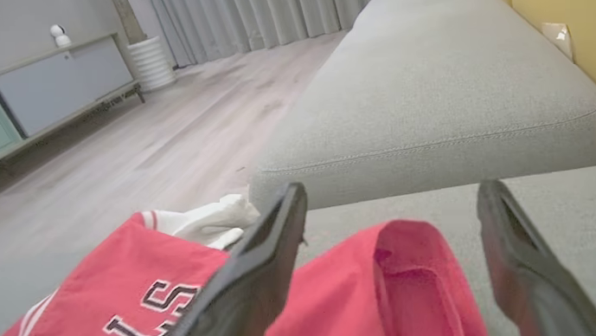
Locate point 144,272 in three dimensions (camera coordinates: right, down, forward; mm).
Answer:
(-120, 83, 372)

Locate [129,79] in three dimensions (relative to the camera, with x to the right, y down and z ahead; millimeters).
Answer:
(-1106, -597, 3122)

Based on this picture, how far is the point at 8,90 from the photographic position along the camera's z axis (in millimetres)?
2332

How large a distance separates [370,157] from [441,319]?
1.298 ft

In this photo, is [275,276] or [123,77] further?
[123,77]

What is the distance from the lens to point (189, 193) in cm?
154.5

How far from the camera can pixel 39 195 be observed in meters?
2.045

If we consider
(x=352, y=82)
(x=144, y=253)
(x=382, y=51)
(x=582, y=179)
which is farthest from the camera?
(x=382, y=51)

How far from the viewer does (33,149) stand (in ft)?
9.473

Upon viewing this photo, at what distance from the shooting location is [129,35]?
11.256 feet

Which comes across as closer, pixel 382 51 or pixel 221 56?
pixel 382 51

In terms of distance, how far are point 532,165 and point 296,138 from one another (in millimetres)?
350

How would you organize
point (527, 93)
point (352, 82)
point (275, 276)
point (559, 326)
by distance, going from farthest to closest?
point (352, 82) > point (527, 93) > point (275, 276) > point (559, 326)

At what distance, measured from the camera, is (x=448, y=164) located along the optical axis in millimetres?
545

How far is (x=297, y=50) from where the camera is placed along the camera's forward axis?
3.365m

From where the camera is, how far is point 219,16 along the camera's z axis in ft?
12.893

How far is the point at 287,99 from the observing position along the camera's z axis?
2236 millimetres

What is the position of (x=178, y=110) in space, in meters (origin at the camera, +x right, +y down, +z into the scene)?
(-0.680, -0.338, 2.680)

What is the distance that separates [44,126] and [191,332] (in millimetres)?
2741

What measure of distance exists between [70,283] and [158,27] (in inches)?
159.83

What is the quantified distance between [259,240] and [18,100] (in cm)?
267.8

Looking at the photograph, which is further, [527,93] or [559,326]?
[527,93]

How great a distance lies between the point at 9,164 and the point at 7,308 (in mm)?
2602
